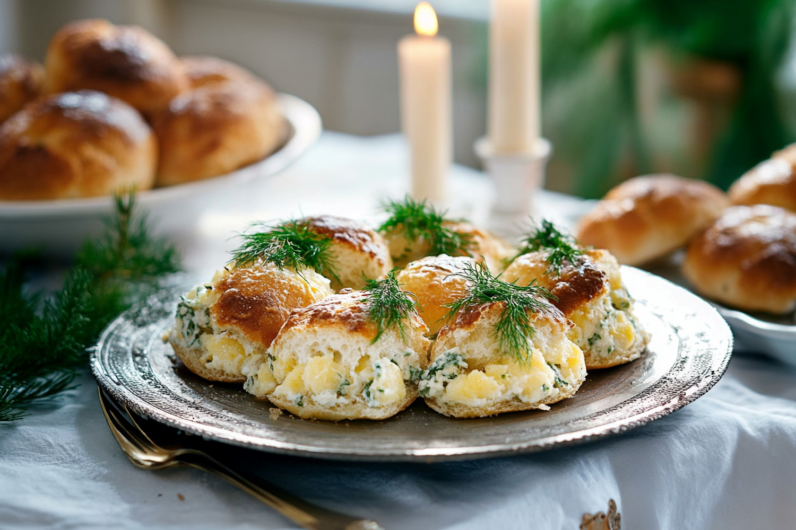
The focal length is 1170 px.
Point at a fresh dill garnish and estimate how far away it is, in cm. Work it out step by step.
Position in the image: (512, 310)
Edges: (465, 265), (533, 335)
Size in pixels = √((533 − 465)² + (335 − 265)²) = 98 px
Physical size ≈ 4.1 cm
Depth = focal length × physical size ÷ size in pixels = 1170 × 4.1 ÷ 98 = 48.9 cm
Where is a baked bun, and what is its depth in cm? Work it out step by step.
Position in the image: (342, 362)
Edges: (244, 370), (427, 354)
Size in pixels = √((427 − 244)² + (370 − 354)²) = 184 px
Physical size ≈ 7.7 cm
Depth = focal length × physical size ÷ size in pixels = 1170 × 7.7 ÷ 184 = 49.0 cm
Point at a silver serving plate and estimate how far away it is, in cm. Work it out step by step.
Position in the image: (425, 429)
Edges: (119, 400), (726, 367)
Size in pixels = √((726 − 119)² + (400 − 367)²) = 608 px
Physical size ≈ 25.9 cm
Depth = focal length × physical size ÷ size in pixels = 1170 × 25.9 ÷ 608 = 49.8 cm
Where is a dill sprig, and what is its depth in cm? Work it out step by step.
Position in the image: (288, 248)
Edges: (243, 243), (332, 255)
Size in pixels = √((332 − 243)² + (255 − 243)²) = 90 px
Physical size ≈ 4.3 cm
Depth = focal length × physical size ÷ size in pixels = 1170 × 4.3 ÷ 90 = 55.9 cm
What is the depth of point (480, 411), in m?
0.48
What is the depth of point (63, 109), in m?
0.80
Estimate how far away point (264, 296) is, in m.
0.52
